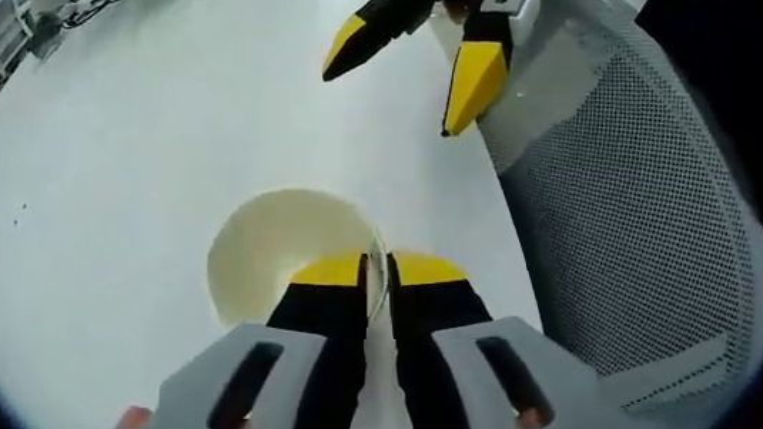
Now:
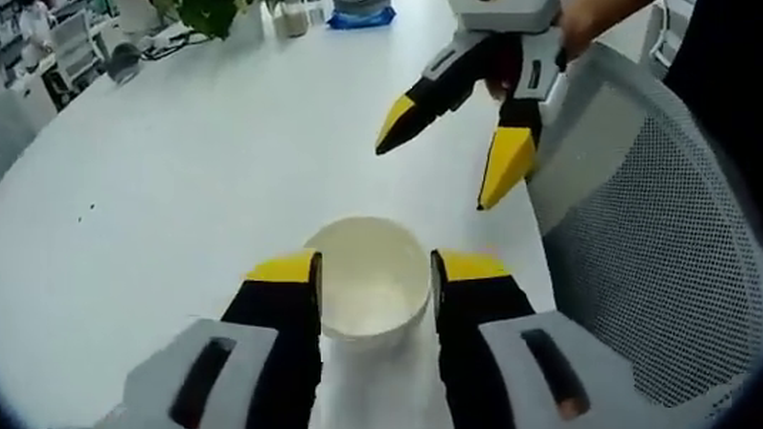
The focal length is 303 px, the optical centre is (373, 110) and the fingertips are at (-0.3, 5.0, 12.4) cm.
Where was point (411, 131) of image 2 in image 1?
[362, 55]
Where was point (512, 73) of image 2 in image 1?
out of view
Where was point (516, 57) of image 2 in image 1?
out of view
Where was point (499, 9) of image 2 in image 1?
out of view
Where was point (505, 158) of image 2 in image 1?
[474, 74]
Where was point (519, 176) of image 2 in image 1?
[488, 96]
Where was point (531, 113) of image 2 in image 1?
[500, 28]
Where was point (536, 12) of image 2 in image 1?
out of view
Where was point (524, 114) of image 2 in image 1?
[492, 29]
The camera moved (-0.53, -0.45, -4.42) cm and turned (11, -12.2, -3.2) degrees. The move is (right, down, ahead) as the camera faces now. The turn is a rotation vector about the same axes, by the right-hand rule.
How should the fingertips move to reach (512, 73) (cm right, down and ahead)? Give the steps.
Same point in image 1: out of view, so can't triangulate
Estimated depth ≈ 23.0 cm
Right of the camera ≈ 11.5 cm
Down from the camera ≈ -3.1 cm
Offset = (right, down, depth) - fingertips = (11.5, -3.1, 23.0) - (-0.3, 5.0, 12.4) = (11.8, -8.1, 10.6) cm
Between the fingers? no
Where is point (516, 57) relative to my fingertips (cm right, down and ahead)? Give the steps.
Same point in image 1: out of view, so can't triangulate
Estimated depth ≈ 21.9 cm
Right of the camera ≈ 11.4 cm
Down from the camera ≈ -4.2 cm
Offset = (right, down, depth) - fingertips = (11.4, -4.2, 21.9) - (-0.3, 5.0, 12.4) = (11.7, -9.2, 9.5) cm
Between the fingers? no
